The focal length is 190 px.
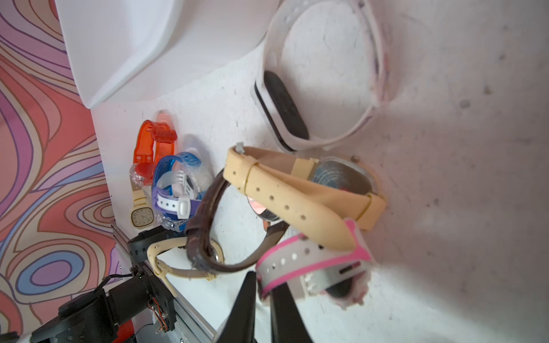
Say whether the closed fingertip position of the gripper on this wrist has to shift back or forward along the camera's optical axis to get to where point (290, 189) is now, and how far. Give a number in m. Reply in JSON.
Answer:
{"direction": "back", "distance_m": 0.021}

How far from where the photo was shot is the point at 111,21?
0.226 metres

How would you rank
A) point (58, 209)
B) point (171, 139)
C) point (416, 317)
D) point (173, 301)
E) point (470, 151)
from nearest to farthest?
point (470, 151)
point (416, 317)
point (171, 139)
point (173, 301)
point (58, 209)

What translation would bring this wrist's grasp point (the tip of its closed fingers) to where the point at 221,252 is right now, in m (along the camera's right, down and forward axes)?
(-0.048, 0.029, 0.107)

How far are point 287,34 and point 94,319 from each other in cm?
45.5

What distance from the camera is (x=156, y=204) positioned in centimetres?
17.3

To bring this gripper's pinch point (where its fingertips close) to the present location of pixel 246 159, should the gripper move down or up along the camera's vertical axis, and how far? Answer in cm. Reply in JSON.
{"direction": "up", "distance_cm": 5.6}

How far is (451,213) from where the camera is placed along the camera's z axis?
7.9cm

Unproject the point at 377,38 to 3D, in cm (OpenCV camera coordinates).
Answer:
(4.7, -5.3, 8.2)

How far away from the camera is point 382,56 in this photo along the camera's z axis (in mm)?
82

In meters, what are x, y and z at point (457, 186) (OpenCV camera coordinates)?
(0.076, 0.006, 0.076)

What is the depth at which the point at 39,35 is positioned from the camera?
0.451 m

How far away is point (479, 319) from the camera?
0.081m

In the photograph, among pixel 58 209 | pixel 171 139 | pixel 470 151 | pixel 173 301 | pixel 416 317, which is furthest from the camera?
pixel 58 209

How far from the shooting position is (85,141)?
0.522m

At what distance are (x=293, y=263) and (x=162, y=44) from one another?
99 millimetres

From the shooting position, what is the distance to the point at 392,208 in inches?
3.66

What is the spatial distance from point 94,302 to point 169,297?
11.6 cm

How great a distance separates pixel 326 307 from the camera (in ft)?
0.428

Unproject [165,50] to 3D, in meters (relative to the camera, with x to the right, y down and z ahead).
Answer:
(-0.048, -0.053, 0.091)

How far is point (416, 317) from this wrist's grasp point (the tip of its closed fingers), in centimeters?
7.7

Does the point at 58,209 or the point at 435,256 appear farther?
the point at 58,209

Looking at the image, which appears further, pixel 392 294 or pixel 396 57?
pixel 392 294

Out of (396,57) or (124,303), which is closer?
(396,57)

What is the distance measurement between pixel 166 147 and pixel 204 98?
0.080m

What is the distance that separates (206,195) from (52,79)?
0.656 m

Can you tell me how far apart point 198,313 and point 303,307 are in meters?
0.275
